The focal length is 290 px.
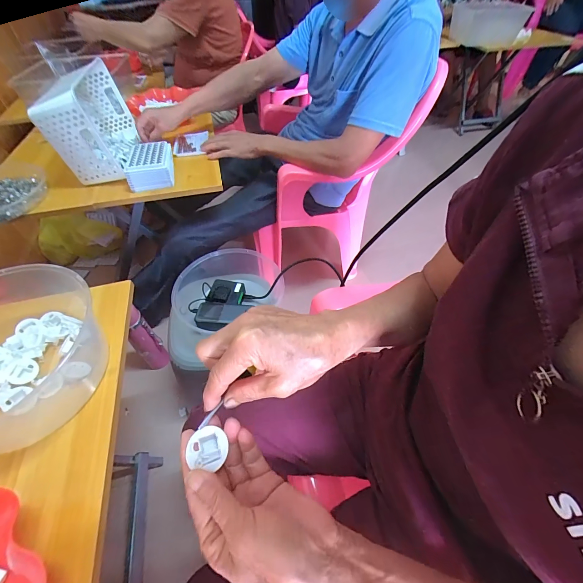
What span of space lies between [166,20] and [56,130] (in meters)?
0.681

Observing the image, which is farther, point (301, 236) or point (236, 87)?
point (301, 236)

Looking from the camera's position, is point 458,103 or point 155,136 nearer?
point 155,136

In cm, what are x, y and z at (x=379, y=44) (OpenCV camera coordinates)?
(18.9, -53.5, 61.3)

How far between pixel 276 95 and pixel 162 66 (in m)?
0.640

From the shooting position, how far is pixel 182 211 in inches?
44.52

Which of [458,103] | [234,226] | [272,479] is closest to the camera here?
[272,479]

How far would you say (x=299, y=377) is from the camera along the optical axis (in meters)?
0.224

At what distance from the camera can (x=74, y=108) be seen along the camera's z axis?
0.541m

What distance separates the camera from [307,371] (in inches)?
8.81

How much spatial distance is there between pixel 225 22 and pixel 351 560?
5.496ft

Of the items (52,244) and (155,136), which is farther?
(52,244)

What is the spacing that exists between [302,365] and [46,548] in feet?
1.014

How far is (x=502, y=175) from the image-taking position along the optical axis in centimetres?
20.6

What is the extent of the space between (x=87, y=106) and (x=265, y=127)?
1.797 feet

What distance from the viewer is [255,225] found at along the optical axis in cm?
83.8

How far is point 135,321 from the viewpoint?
2.491ft

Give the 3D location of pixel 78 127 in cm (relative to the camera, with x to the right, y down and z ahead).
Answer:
(-44.4, -34.2, 57.1)

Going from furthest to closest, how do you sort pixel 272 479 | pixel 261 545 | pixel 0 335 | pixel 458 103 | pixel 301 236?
pixel 458 103 → pixel 301 236 → pixel 0 335 → pixel 272 479 → pixel 261 545

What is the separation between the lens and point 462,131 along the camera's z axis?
6.698ft

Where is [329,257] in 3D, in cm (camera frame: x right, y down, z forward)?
(15.5, -14.2, 121.0)

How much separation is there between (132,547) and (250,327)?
0.758 m

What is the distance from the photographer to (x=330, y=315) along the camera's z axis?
10.01 inches
